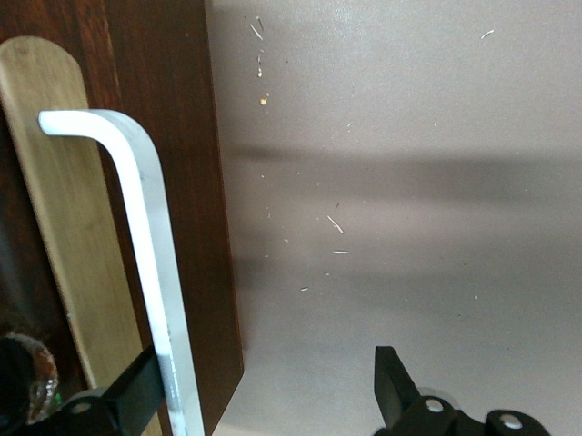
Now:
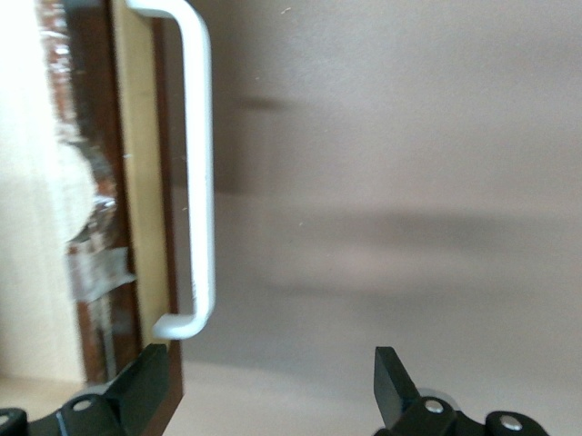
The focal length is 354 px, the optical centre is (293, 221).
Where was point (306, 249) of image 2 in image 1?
[478, 326]
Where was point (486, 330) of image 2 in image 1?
out of view
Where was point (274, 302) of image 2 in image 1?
[428, 379]
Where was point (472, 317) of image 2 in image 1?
out of view
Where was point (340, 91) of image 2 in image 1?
[556, 138]
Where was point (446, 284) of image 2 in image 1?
out of view
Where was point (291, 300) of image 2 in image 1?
[451, 378]
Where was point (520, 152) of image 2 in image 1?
out of view
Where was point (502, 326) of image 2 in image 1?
out of view
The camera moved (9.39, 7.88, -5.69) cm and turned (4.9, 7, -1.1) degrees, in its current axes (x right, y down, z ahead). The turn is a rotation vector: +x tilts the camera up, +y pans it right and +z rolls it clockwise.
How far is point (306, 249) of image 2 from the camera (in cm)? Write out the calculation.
Match in image 1: (478, 326)
Lens distortion: small
Without the rotation = (478, 326) rotated by (-4.9, -7, 1.1) degrees = (428, 356)
Parallax in x = 428 - 306 = 122 px
Pixels from centre = 428 - 293 = 135 px
Depth = (focal length * move right - pixels from centre * move ahead) / parallax = (354 * 9.39 - 135 * (-5.69)) / 122 = (3324.06 - (-768.15)) / 122 = 4092.21 / 122 = 33.5 cm
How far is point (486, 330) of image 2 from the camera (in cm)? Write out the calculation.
Match in image 1: out of view, so can't triangulate
Estimated depth ~ 32.4 cm
